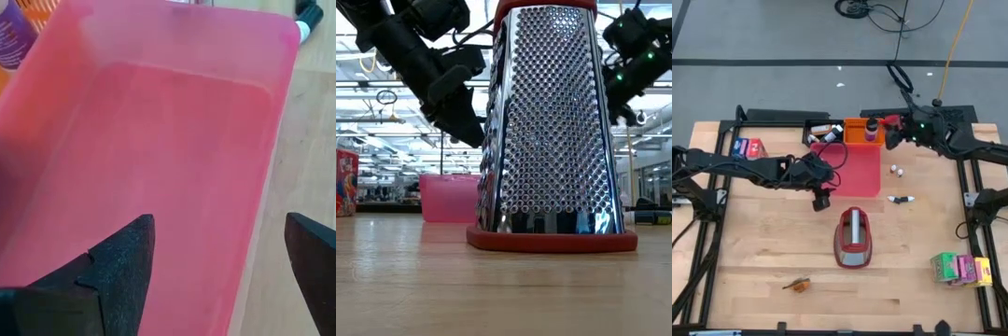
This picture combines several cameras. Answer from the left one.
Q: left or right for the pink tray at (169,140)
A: Left.
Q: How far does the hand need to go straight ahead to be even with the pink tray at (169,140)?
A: ~14.9 centimeters.
